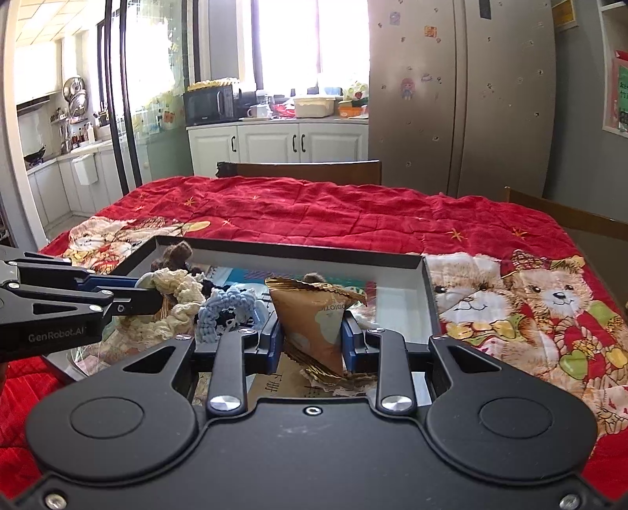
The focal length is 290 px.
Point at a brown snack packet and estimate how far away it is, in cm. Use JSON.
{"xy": [310, 310], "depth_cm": 12.5}
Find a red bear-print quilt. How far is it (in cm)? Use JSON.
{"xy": [515, 291], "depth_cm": 27.0}
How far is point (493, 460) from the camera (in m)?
0.033
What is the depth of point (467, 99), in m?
1.024
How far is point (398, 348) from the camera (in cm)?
8.3
